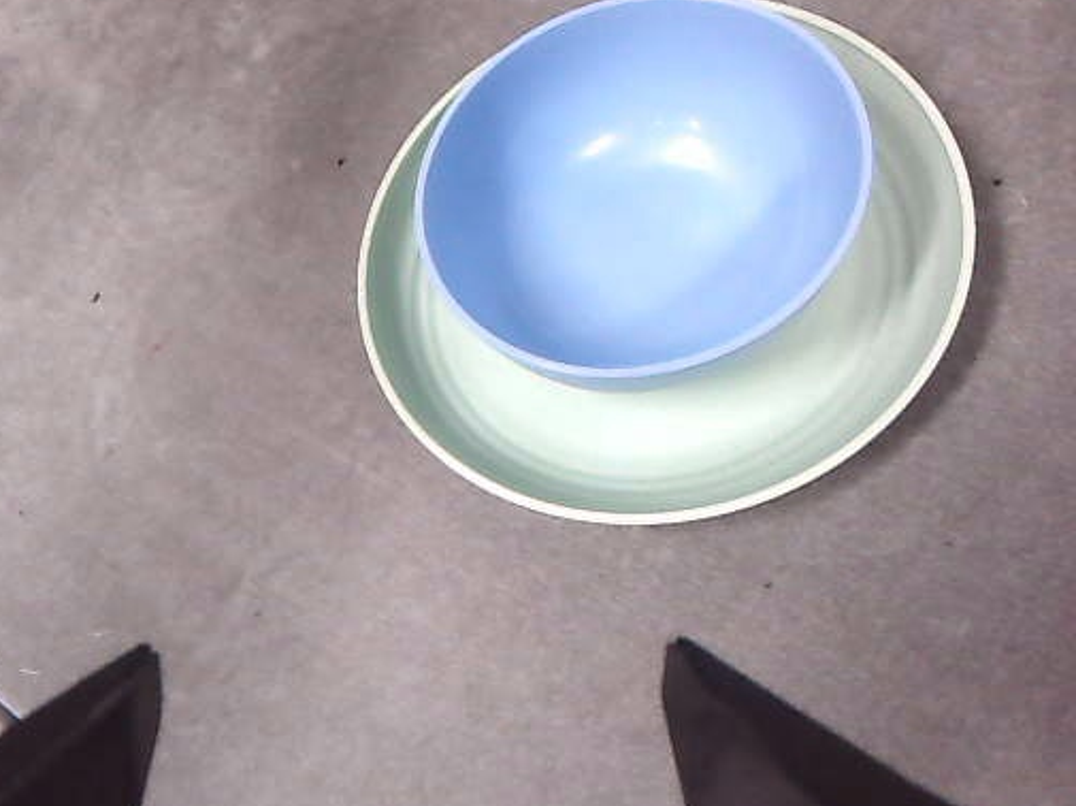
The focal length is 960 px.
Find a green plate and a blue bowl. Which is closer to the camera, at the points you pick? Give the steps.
Green plate: pixel (719, 440), depth ~ 31.6 cm
Blue bowl: pixel (642, 184), depth ~ 36.2 cm
Depths: 31.6 < 36.2
Answer: green plate
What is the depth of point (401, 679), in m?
0.324
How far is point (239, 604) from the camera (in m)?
0.351
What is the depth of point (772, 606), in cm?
29.7
